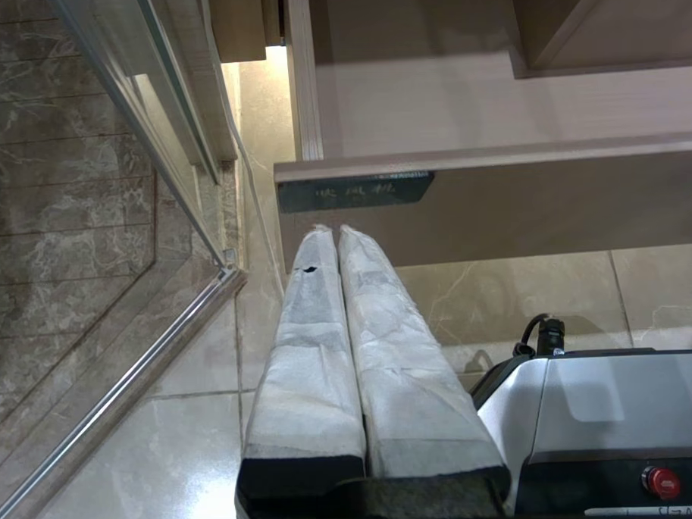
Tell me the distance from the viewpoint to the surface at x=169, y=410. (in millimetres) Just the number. 616
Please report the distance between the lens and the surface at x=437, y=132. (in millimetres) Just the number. 514
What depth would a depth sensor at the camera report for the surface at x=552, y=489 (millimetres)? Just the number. 434
